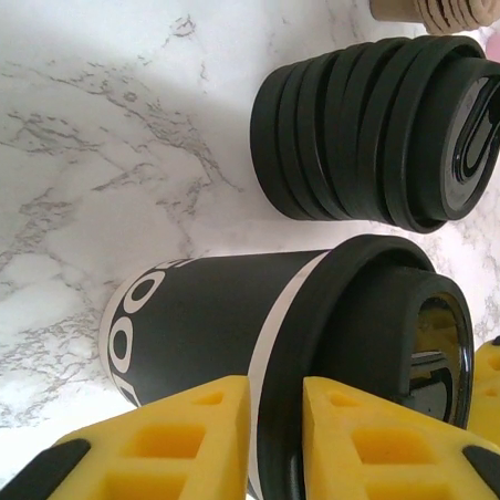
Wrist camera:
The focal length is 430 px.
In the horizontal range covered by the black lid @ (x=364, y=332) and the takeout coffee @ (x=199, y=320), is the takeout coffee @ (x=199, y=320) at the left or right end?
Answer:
left
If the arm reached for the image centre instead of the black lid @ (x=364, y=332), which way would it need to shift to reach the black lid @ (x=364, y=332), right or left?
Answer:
right
